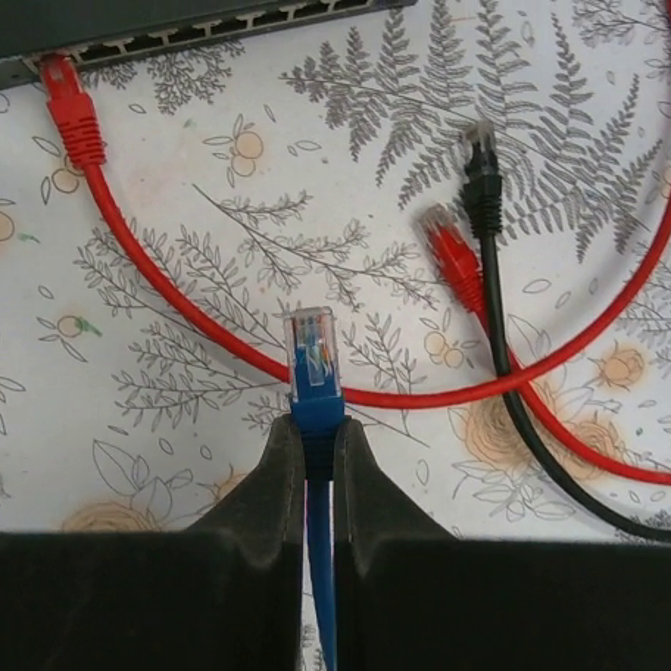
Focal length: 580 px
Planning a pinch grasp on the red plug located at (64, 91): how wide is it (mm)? Approximately 13 mm
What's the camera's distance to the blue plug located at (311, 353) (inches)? Approximately 5.3 in
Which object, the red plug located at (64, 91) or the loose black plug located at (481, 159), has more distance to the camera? The loose black plug
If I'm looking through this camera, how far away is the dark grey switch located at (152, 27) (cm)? Approximately 18.0 cm
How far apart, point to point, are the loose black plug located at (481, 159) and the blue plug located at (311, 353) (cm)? Approximately 12.5 cm
